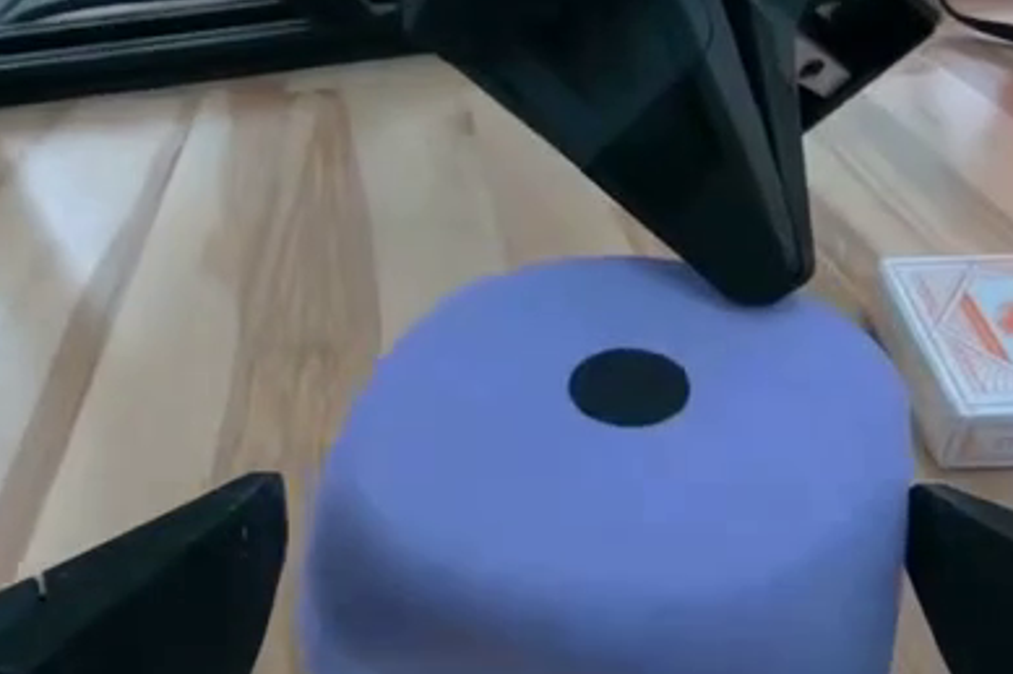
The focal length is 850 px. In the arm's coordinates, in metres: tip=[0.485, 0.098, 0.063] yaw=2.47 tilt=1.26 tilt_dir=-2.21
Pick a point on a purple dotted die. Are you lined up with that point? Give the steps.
Purple dotted die: pixel (602, 594)
Spot straight below the gripper: (600, 511)
Offset right in the image ~ 0.000 m
Offset up in the image ~ -0.016 m
Image right, in the arm's axes = (cos(yaw), sin(yaw)) = (cos(2.47), sin(2.47)) = (-0.783, 0.622)
Image up, in the arm's axes = (-sin(yaw), cos(yaw)) = (-0.622, -0.783)
Move = offset right * image right + offset up * image up = 0.000 * (-0.783, 0.622) + (-0.016) * (-0.622, -0.783) = (0.010, 0.013) m
New position = tip + move = (0.485, 0.098) + (0.010, 0.013) = (0.495, 0.111) m
Distance to move = sqrt(0.010**2 + 0.013**2) = 0.016 m
Lined up (within 0.02 m)? 0.016 < 0.02, so yes
